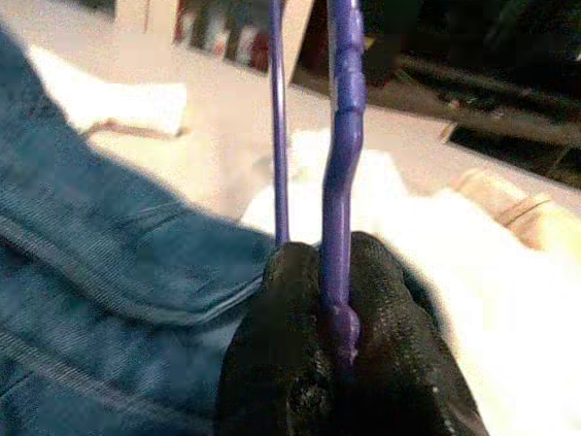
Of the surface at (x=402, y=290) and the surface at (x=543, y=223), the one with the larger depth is the surface at (x=543, y=223).
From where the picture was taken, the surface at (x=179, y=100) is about 17.4 in away.
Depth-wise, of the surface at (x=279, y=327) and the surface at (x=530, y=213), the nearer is the surface at (x=279, y=327).
